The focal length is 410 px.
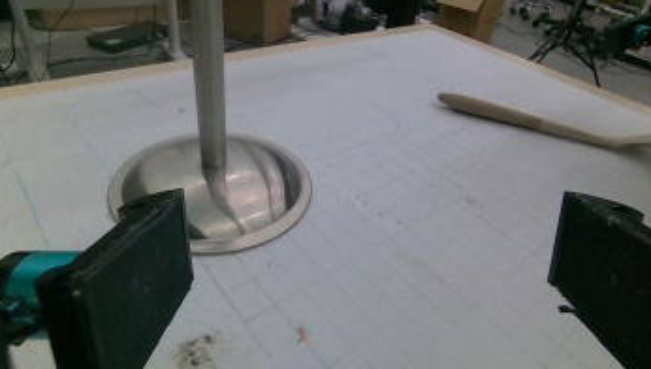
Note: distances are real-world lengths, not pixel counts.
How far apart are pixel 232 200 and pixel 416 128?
22.2cm

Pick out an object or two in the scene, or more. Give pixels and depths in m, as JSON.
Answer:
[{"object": "spatula", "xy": [533, 121], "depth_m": 0.456}, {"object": "dish", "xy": [213, 192], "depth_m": 0.302}]

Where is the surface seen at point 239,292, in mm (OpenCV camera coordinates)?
(-51, 64, 241)

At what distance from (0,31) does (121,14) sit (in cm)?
53.8

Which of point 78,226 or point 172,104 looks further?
point 172,104

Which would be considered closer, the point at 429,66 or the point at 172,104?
the point at 172,104

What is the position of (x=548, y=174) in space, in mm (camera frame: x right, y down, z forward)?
(214, -10, 389)

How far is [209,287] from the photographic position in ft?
0.795

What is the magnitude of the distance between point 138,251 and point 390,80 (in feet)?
1.634

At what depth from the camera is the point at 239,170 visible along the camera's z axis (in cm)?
32.5

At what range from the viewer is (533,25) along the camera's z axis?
3298mm

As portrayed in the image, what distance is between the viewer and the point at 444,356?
0.730 ft

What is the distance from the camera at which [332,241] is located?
0.284 meters

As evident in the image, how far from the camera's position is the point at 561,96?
22.08 inches

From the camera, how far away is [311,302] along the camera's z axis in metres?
0.242

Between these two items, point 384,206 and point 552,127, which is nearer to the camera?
point 384,206

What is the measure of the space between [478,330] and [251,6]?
7.245 feet

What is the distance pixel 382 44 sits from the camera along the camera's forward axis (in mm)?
644
